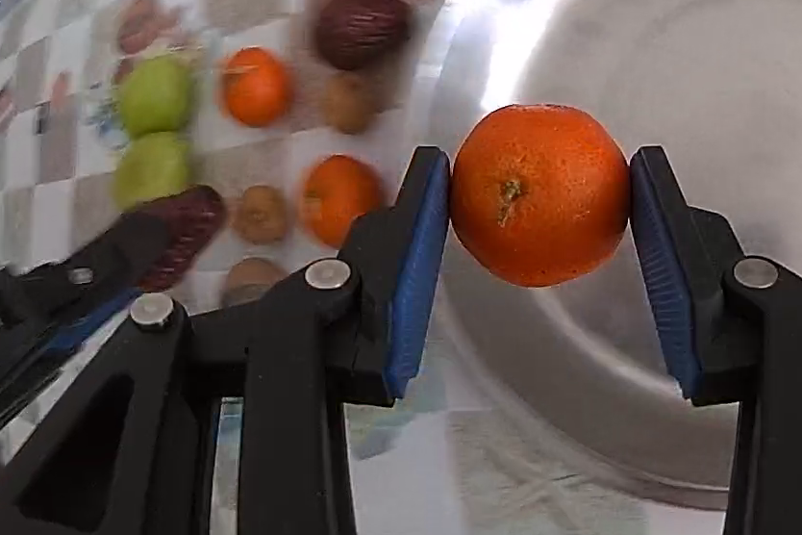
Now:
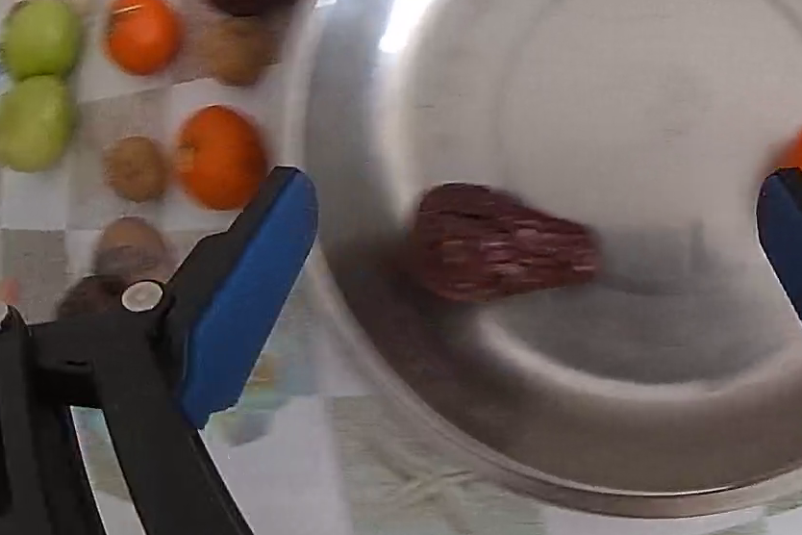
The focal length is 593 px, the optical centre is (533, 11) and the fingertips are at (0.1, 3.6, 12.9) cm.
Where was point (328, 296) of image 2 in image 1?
[449, 323]
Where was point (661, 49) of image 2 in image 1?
[747, 79]
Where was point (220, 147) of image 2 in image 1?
[343, 194]
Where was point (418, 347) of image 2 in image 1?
[533, 364]
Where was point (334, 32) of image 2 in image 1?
[444, 85]
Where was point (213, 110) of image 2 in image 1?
[336, 159]
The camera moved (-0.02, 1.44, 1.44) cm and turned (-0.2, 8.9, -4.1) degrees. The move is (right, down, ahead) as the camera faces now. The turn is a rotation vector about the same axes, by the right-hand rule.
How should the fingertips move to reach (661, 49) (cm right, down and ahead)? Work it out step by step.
Match in image 1: (747, 79)
Lens distortion: too large to triangulate
Depth ≈ 18.7 cm
Right of the camera = (x − centre x) × depth ÷ focal length = (661 − 533) × 18.7 ÷ 593 = 4.0 cm
Down from the camera = (y − centre y) × depth ÷ focal length = (49 − 11) × 18.7 ÷ 593 = 1.2 cm
Offset = (right, down, depth) − fingertips = (4.0, 1.2, 18.7) − (0.1, 3.6, 12.9) = (3.9, -2.4, 5.8) cm
If I closed now, would that point be between the fingertips? no
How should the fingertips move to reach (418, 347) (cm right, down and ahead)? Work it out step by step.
Match in image 1: (533, 364)
Lens distortion: too large to triangulate
Depth ≈ 14.0 cm
Right of the camera ≈ -3.1 cm
Down from the camera ≈ 9.1 cm
Offset = (right, down, depth) − fingertips = (-3.1, 9.1, 14.0) − (0.1, 3.6, 12.9) = (-3.2, 5.5, 1.1) cm
If I closed now, would that point be between the fingertips? no
